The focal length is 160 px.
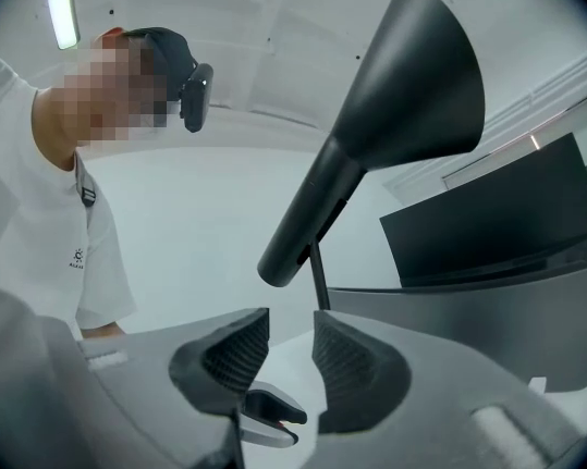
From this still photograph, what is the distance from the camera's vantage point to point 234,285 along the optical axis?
1.280m

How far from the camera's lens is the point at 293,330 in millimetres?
1193

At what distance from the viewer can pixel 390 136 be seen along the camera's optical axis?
0.304 feet

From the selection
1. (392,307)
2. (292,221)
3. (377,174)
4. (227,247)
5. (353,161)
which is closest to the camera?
(353,161)

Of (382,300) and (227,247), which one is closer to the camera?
(382,300)

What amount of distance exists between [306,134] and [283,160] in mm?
1004

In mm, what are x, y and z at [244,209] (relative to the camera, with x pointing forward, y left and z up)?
(1587, 489, 251)

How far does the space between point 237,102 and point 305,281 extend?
9.124 ft

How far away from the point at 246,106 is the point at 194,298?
281.5 centimetres

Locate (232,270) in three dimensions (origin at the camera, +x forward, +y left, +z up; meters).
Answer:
(1.318, 0.512, -0.306)

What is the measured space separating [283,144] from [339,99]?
4.611 ft

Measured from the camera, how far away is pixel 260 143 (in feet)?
6.738

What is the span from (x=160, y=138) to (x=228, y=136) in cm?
84.6

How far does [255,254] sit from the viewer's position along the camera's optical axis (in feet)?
4.821

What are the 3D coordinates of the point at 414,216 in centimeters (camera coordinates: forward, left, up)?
(45.6, -38.2, 5.7)

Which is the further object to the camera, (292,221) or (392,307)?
(392,307)

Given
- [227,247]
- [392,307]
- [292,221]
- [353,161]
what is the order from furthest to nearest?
[227,247], [392,307], [292,221], [353,161]

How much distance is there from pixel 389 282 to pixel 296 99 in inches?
127.95

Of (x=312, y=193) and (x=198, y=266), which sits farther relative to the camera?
(x=198, y=266)

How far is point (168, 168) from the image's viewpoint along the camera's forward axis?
4.460 ft

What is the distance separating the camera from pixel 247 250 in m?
1.450

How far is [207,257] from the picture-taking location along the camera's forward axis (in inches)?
49.80

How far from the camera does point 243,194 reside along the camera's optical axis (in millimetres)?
1639
